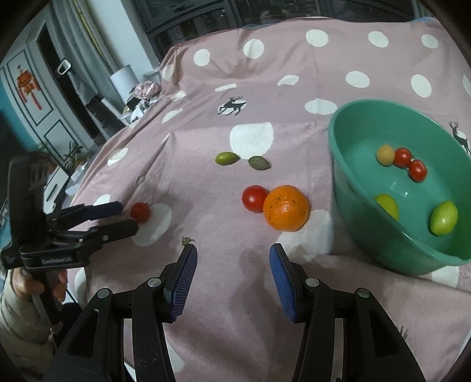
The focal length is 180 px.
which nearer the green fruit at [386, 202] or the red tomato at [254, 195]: green fruit
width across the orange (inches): 1.7
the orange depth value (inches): 6.1
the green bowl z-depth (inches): 6.5
